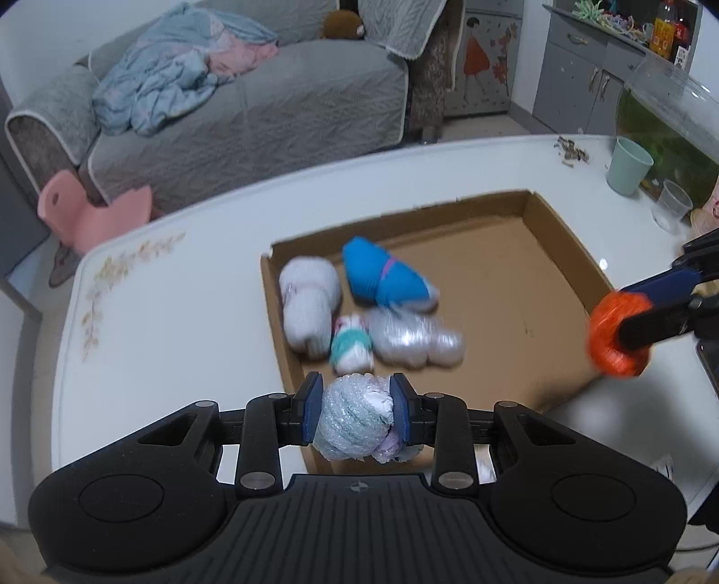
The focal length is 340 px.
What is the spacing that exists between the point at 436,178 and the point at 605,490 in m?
0.446

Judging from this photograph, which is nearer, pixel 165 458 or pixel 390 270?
pixel 165 458

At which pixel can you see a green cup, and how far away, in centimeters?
[629, 163], 35.5 centimeters

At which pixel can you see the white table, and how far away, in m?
(179, 324), 0.309 m

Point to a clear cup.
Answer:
[672,205]

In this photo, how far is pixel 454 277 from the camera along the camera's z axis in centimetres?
32.6

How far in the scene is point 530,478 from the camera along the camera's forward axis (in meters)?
0.057

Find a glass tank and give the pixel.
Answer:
(674,121)

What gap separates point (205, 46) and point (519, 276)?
1.259 meters

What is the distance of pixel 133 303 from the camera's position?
0.317 metres

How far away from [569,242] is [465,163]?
0.714 feet

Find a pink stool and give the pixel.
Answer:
[96,210]

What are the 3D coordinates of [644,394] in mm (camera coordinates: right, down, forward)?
(286, 90, 244)

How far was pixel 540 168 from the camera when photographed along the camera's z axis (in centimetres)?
44.5

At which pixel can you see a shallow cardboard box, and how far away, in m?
(516,287), 0.318 m

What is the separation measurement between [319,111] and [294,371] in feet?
2.949

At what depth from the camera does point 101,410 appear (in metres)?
0.247

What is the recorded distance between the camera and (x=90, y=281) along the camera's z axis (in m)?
0.333

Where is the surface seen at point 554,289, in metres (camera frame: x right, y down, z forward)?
(0.200, -0.020, 0.315)

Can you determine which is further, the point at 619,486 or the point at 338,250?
the point at 338,250

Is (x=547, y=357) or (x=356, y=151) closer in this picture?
(x=547, y=357)

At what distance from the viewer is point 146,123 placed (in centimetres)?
69.7

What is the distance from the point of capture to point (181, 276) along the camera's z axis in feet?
1.125
